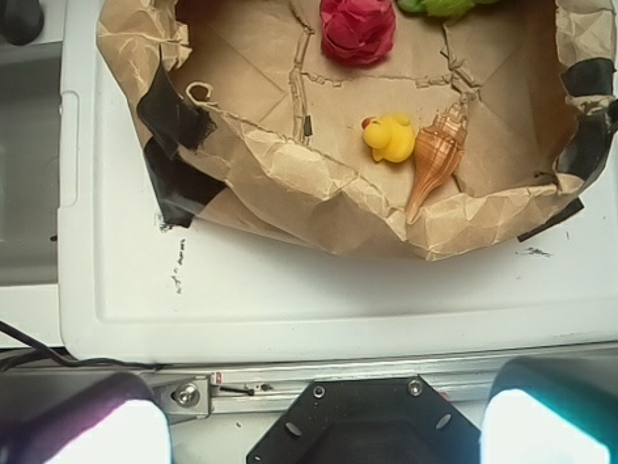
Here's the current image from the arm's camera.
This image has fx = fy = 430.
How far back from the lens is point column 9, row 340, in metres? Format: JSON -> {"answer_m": 0.286}
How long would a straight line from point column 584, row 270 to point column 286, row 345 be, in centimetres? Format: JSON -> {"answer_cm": 20.0}
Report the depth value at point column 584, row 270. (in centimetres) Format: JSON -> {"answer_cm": 27.2}
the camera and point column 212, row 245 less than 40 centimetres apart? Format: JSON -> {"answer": true}
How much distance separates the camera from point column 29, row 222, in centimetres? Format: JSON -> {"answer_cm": 29.8}
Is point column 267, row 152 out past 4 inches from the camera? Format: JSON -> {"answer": true}
